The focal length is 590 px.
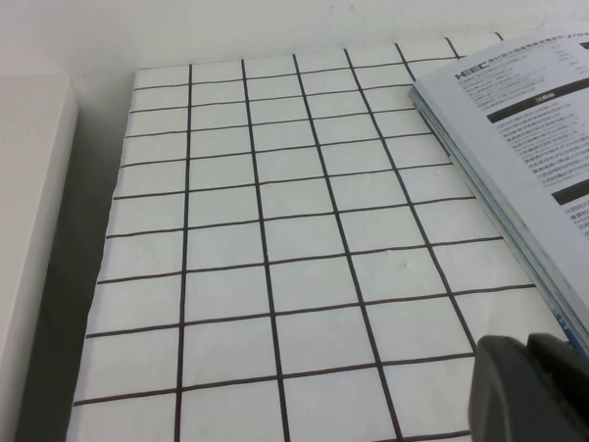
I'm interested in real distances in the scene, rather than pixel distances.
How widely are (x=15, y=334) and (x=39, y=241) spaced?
87 mm

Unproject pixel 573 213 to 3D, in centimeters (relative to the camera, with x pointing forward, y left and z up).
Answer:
(38.5, -17.9, 0.5)

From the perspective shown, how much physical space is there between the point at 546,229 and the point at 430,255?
0.075m

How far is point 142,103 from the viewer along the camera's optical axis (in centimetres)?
52.7

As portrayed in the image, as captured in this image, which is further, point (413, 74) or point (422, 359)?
point (413, 74)

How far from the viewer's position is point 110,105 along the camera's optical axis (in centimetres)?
59.2

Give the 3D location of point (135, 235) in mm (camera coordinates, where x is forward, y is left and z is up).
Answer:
(392, 105, -10)

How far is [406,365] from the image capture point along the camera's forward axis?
1.003 feet

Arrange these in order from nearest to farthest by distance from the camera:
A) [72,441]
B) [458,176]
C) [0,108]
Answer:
[72,441] → [458,176] → [0,108]

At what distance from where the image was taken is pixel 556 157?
1.392ft

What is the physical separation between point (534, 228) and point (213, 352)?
21.4 centimetres

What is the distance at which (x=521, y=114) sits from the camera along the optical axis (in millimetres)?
456

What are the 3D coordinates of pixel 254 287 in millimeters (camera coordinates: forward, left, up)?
(350, 24, -40)

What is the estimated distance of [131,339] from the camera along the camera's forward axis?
32.6 cm

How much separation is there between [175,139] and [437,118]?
0.211m

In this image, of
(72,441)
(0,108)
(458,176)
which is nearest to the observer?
(72,441)

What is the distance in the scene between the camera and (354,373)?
0.303 meters

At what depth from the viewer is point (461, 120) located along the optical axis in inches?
18.59

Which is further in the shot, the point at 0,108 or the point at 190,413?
the point at 0,108

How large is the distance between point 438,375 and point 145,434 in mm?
147

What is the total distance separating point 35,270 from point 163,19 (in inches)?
10.61

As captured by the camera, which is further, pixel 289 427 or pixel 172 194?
pixel 172 194

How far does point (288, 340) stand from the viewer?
0.320 metres
